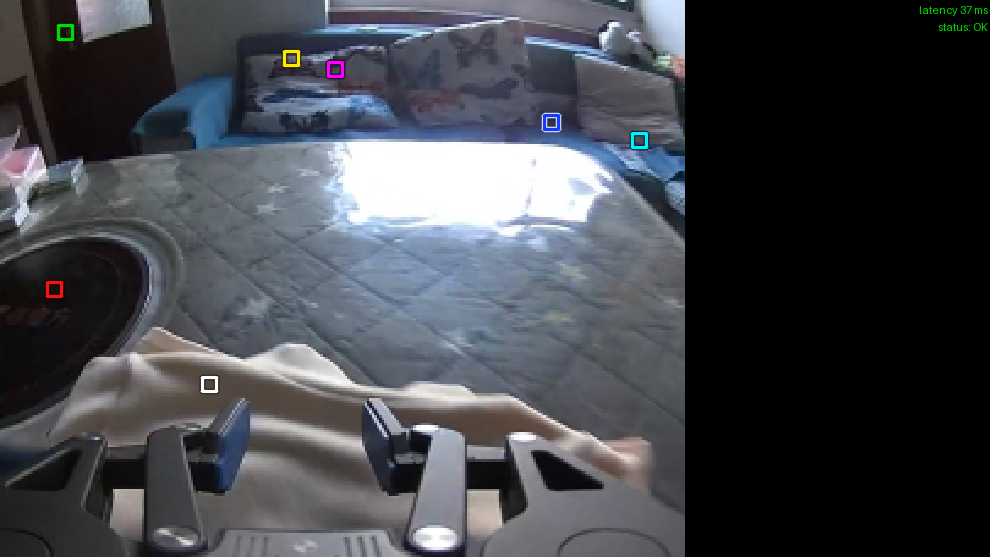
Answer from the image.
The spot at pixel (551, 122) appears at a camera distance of 1.8 meters.
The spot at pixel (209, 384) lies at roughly 0.2 meters from the camera.
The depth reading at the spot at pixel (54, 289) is 0.3 meters.
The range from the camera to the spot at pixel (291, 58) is 1.8 meters.
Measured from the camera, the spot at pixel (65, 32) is 2.0 meters away.
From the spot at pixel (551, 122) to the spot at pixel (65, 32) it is 2.7 meters.
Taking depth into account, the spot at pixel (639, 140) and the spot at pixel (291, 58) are 1.6 meters apart.
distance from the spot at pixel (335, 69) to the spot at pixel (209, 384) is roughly 1.8 meters
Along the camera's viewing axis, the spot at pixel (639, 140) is 1.6 meters out.
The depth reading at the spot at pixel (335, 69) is 1.8 meters.
